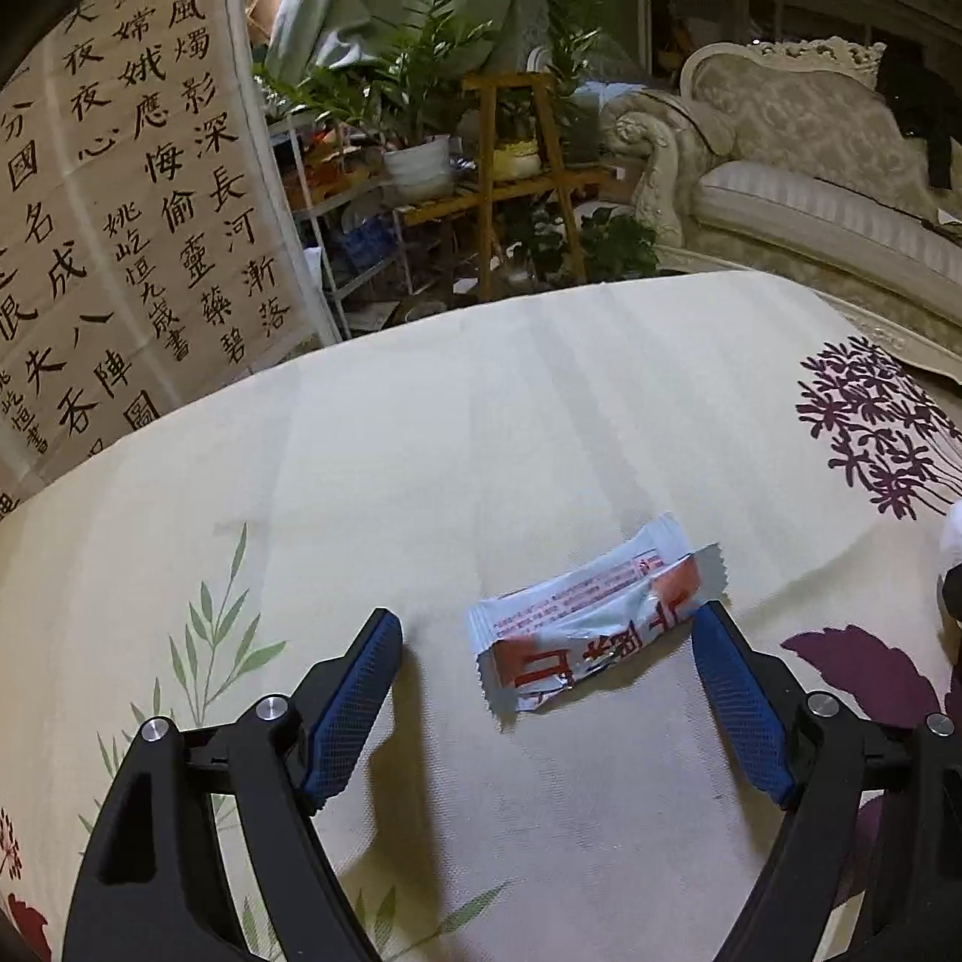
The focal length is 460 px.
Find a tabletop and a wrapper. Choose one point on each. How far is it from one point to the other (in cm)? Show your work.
Tabletop: at (541, 415), depth ≈ 17.4 cm
Wrapper: at (596, 620), depth ≈ 10.8 cm
Offset in the image plane ≈ 6.3 cm
Depth offset = 17.4 − 10.8 = 6.6 cm
Straight-line distance = √(offset in the image plane² + depth offset²) = √(6.3² + 6.6²) = 9.1 cm
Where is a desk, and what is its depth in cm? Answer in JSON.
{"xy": [467, 445], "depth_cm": 16.7}
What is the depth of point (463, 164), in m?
0.826
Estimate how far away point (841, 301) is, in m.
1.102
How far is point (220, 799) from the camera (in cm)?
8.8
